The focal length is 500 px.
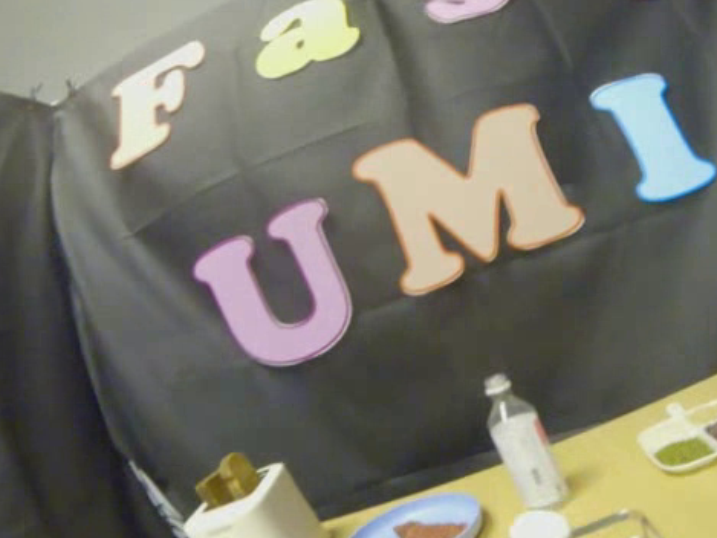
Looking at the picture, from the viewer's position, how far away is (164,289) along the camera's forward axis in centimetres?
105.2

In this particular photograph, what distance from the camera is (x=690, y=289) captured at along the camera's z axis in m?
0.751

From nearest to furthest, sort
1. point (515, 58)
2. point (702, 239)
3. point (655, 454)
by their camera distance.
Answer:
point (655, 454) < point (702, 239) < point (515, 58)

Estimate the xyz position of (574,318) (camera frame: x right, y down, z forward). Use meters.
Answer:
(0.384, 0.098, 0.833)

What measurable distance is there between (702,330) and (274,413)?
0.844 metres

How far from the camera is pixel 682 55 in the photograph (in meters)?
0.806

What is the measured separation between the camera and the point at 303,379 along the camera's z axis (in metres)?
0.953

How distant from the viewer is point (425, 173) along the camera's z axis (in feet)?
3.000

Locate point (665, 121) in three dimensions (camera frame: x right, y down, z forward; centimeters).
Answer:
(55.0, -36.1, 80.6)

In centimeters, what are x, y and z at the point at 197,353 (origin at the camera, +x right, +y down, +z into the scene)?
(-35.0, 18.0, 101.6)

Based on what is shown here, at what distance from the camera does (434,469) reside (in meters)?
0.878

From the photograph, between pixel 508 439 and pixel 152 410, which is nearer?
pixel 508 439

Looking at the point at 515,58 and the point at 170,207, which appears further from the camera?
the point at 170,207

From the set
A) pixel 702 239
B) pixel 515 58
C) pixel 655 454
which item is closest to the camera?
pixel 655 454

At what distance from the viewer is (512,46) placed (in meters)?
0.903

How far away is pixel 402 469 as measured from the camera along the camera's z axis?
35.29 inches

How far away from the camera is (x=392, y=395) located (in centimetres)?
90.9

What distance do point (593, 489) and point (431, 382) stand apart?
0.428 meters

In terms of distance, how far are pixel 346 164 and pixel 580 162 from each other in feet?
1.432

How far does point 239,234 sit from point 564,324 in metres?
0.667

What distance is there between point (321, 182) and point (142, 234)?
1.490 ft

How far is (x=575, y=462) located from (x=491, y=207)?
20.72 inches

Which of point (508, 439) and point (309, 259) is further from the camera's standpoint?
point (309, 259)
